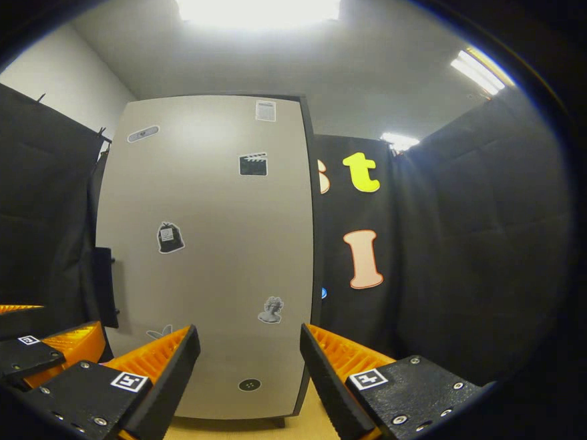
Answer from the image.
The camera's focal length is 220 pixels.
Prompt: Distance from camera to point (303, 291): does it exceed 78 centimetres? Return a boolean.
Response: False

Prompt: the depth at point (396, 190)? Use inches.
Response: 44.7 inches.

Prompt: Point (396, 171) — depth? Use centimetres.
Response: 117.7 centimetres.

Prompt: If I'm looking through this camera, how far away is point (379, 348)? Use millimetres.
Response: 800 millimetres.

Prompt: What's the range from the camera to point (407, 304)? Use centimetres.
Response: 85.4 centimetres.

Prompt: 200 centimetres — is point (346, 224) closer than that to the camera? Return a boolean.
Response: True

